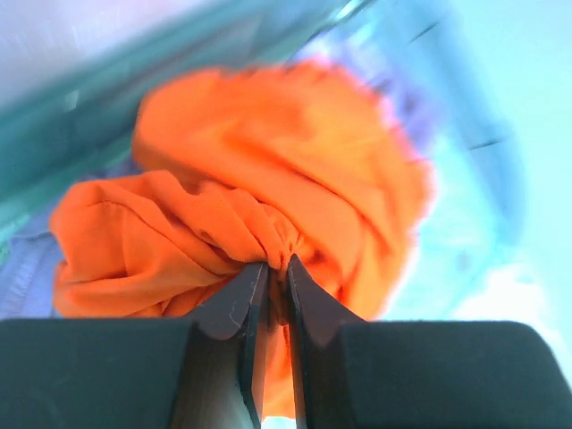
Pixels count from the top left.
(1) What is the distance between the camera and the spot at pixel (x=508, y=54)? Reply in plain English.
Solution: The camera is 28.9 cm from the spot at pixel (x=508, y=54).
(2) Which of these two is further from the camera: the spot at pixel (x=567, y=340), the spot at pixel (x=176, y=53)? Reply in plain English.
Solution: the spot at pixel (x=567, y=340)
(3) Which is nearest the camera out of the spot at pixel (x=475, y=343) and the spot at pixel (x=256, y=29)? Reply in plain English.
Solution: Pretty sure it's the spot at pixel (x=475, y=343).
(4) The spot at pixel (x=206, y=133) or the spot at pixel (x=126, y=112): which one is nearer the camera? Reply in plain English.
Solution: The spot at pixel (x=206, y=133), by the look of it.
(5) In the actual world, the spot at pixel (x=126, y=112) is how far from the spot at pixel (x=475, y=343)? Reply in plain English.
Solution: The distance is about 22.1 cm.
